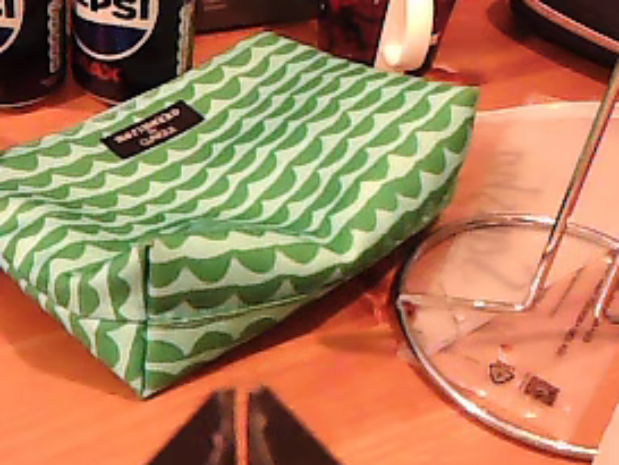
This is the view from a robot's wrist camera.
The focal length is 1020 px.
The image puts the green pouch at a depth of 17.9 inches.
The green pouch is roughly 8.6 inches across.
